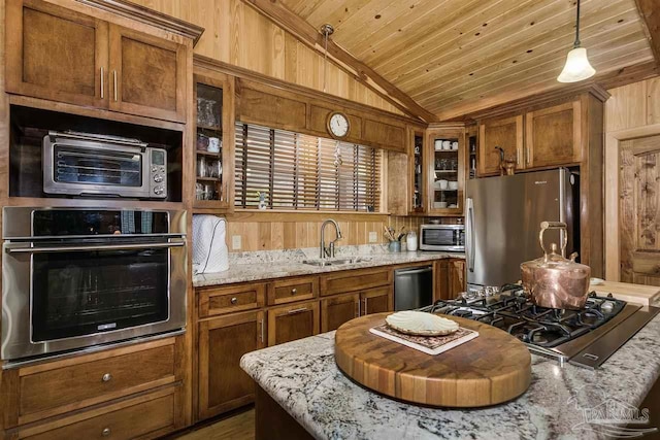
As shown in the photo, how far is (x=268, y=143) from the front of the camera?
308cm

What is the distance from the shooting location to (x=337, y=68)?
3584mm

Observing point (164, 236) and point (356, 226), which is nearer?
point (164, 236)

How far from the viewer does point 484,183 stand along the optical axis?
3.38 meters

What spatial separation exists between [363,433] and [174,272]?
1764mm

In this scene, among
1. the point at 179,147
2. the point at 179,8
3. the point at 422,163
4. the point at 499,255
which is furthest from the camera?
the point at 422,163

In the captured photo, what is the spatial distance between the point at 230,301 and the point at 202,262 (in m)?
0.39

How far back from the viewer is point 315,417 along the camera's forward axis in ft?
2.04

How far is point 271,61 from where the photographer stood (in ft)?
10.3

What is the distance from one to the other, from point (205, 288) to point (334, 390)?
5.41ft

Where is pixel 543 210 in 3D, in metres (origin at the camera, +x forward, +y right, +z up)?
(2.95, 1.88, 0.08)

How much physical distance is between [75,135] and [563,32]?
11.7 ft

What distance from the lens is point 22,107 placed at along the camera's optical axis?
1662mm

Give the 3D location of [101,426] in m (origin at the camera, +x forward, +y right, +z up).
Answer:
(1.78, -1.21, -1.09)

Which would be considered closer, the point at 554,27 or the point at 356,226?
the point at 554,27

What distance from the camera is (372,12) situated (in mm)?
2922

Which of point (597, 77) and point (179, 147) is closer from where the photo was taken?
point (179, 147)

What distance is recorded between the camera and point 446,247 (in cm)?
393

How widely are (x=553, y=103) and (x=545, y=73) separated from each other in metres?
0.34

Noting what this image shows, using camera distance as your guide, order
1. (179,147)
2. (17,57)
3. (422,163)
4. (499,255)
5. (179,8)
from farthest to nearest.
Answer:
1. (422,163)
2. (499,255)
3. (179,8)
4. (179,147)
5. (17,57)

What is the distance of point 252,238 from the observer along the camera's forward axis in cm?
299

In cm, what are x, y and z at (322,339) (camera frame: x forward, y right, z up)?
(104, -2, -37)

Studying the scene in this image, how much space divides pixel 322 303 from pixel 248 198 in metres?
1.12
